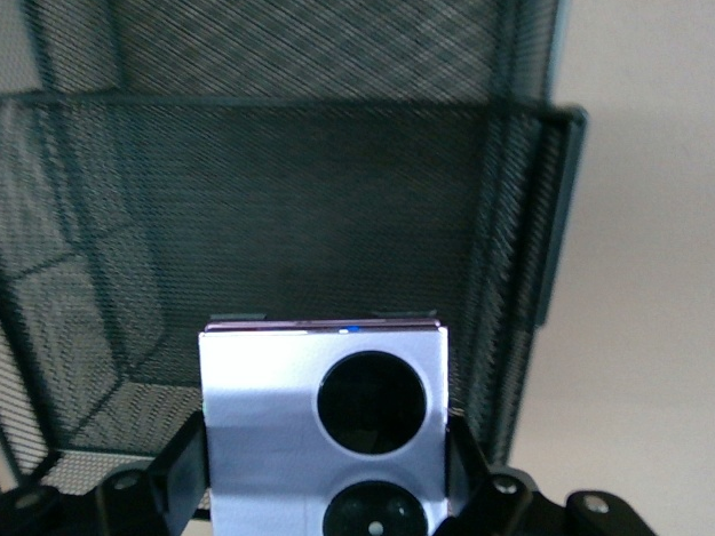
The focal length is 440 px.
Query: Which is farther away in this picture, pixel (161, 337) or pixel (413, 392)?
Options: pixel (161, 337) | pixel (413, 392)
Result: pixel (161, 337)
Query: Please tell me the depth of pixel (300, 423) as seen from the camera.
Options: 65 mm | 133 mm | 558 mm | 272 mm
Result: 133 mm
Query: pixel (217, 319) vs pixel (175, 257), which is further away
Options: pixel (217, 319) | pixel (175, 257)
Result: pixel (175, 257)
